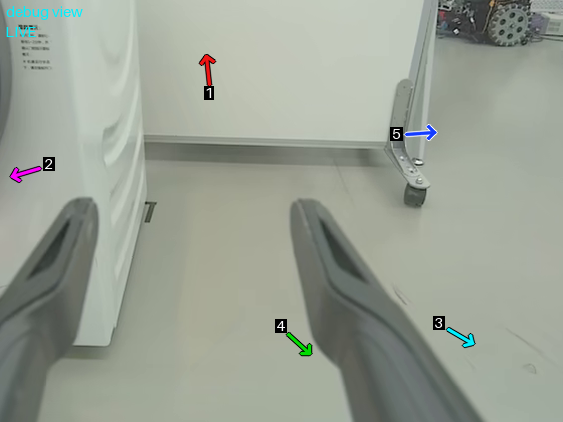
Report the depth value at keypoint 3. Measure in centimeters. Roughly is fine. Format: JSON {"answer_cm": 80}
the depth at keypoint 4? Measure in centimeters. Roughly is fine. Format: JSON {"answer_cm": 74}
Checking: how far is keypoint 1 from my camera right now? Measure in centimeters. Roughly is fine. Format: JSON {"answer_cm": 112}
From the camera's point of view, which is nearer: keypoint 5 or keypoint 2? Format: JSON {"answer": "keypoint 2"}
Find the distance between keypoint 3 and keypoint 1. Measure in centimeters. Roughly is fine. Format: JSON {"answer_cm": 78}
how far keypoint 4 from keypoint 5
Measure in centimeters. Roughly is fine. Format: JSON {"answer_cm": 96}
